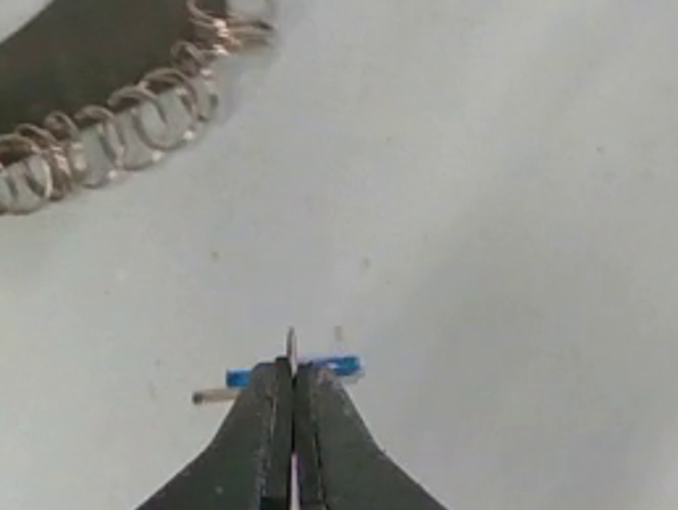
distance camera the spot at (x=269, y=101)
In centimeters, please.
Around 28.7 cm.

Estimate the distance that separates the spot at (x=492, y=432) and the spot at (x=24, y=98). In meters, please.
Around 0.159 m.

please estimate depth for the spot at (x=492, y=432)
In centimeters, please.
Around 27.7 cm.

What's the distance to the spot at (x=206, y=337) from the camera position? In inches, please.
Around 11.1 in.

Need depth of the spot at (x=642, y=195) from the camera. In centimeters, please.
Around 28.3 cm.

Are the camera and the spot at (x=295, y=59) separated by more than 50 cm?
No.

